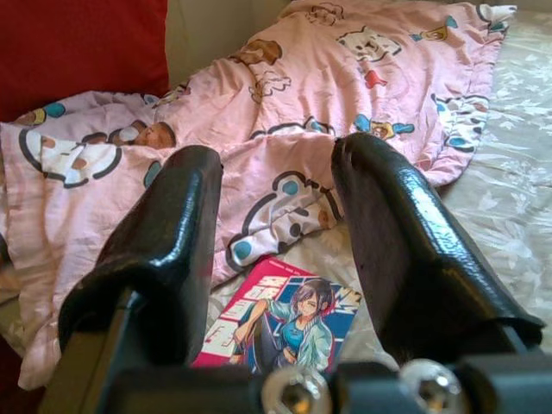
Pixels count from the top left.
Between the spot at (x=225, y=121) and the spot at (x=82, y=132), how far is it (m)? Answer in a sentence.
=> It's about 0.281 meters.
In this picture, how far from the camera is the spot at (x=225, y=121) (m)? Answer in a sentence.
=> It's about 0.732 meters away.
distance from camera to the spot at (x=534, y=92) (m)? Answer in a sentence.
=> It's 0.788 meters away.
